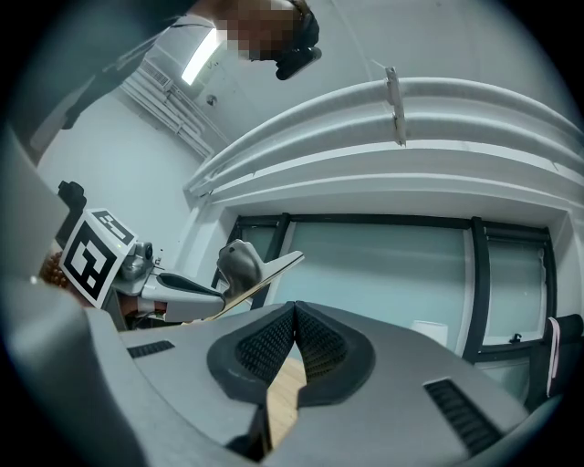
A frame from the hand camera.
What's the depth to the point at 187,263?
=> Looks like 1826 mm.
whats closer to the camera the point at 253,170 or the point at 188,202
=> The nearer one is the point at 253,170.
How far is the point at 243,223 beyond the point at 364,151 as seen from the camera?
=> The point at 243,223 is farther by 1113 mm.
depth from camera for the point at 333,305
=> Close to 940 mm.
Taking 90 mm as the threshold, is the point at 255,267 beyond it from the camera?
=> yep
